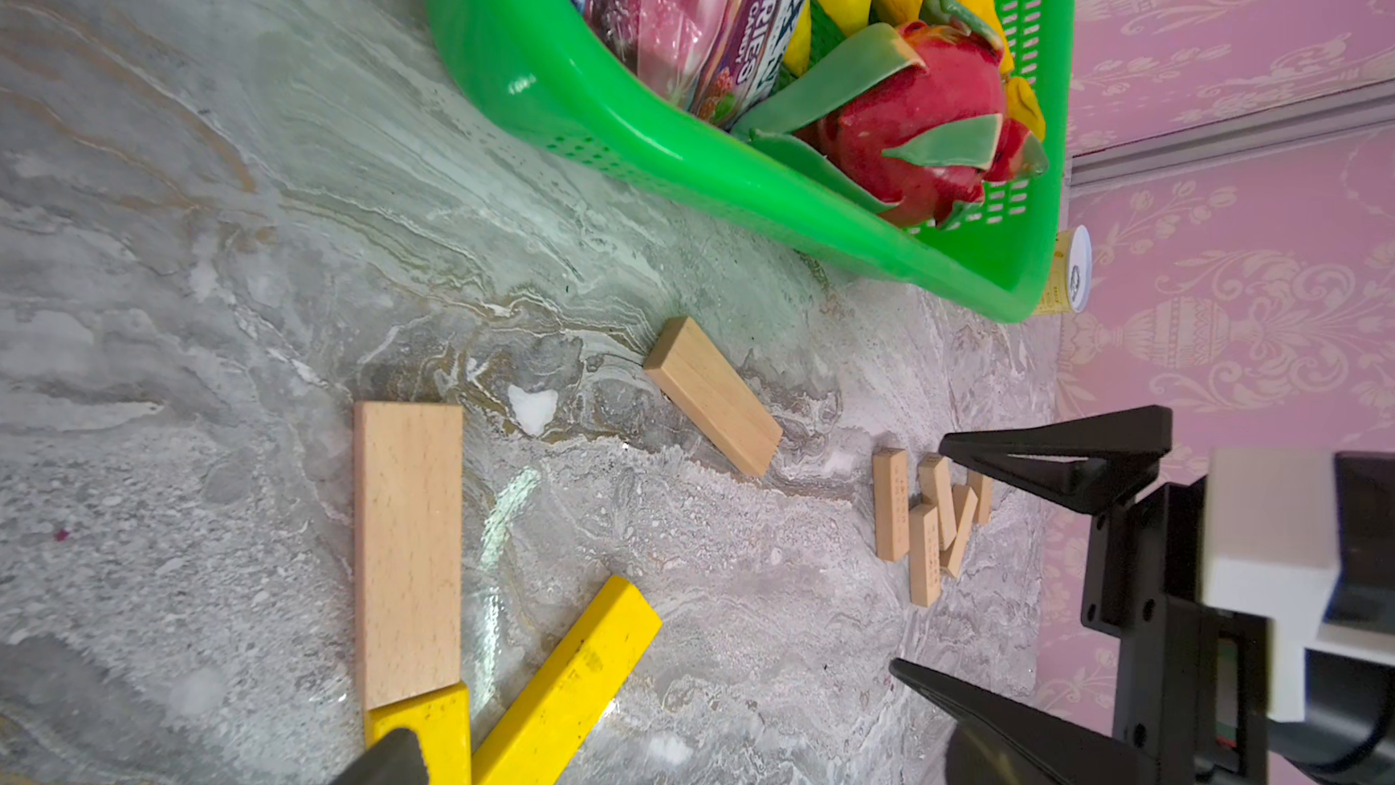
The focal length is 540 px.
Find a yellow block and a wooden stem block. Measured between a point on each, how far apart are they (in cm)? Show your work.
Yellow block: at (540, 734), depth ≈ 20.9 cm
Wooden stem block: at (893, 489), depth ≈ 39.0 cm
Difference across the image ≈ 21.9 cm
Depth difference = 39.0 − 20.9 = 18.1 cm
Distance = √(difference across the image² + depth difference²) = √(21.9² + 18.1²) = 28.4 cm
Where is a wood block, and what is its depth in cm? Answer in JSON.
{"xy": [689, 369], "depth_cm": 24.8}
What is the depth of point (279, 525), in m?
0.161
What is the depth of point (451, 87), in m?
0.184
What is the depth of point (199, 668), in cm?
15.0
